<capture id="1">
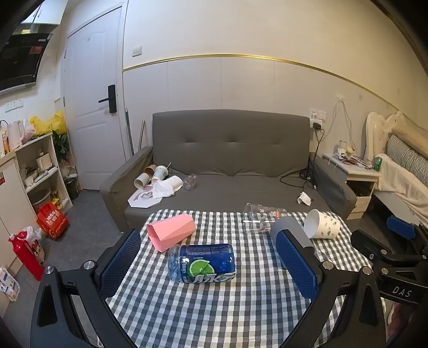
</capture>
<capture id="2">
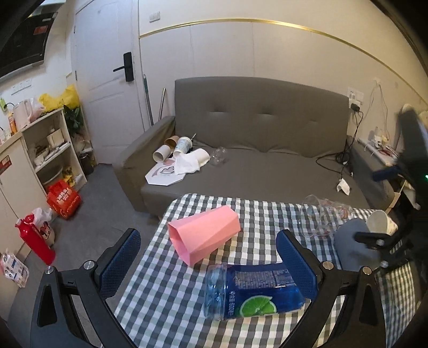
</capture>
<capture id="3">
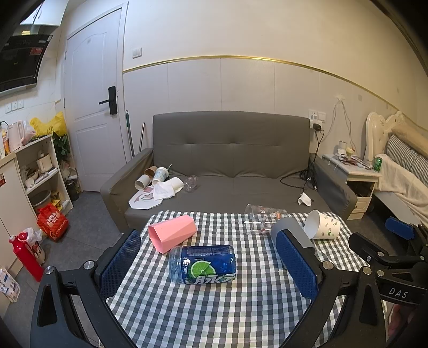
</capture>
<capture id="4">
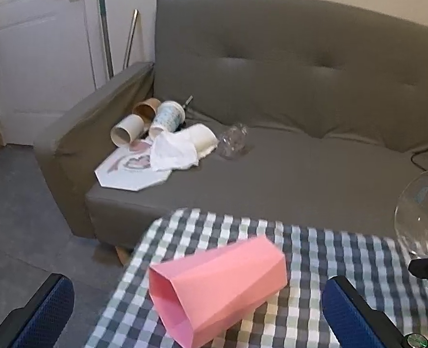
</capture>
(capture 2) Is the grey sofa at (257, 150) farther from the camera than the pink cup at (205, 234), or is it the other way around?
The grey sofa
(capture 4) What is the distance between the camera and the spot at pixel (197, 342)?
Approximately 0.179m
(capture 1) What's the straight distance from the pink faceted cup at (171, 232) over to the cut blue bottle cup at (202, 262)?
Approximately 0.104m
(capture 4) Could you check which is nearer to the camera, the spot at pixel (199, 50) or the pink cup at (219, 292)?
The pink cup at (219, 292)
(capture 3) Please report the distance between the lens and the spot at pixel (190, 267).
Approximately 0.237m
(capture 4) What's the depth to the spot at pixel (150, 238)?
Approximately 0.300m
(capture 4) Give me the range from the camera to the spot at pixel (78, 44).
Approximately 1.153m
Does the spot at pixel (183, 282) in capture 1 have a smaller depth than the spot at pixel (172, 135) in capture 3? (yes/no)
Yes
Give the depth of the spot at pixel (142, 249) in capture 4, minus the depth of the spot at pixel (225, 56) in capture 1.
-0.629m
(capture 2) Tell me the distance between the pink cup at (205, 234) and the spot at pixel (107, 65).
Approximately 1.553m
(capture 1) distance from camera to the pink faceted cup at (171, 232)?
Approximately 0.318m
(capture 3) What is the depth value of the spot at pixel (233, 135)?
Approximately 1.066m
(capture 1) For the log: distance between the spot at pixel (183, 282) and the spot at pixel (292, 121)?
Approximately 1.146m
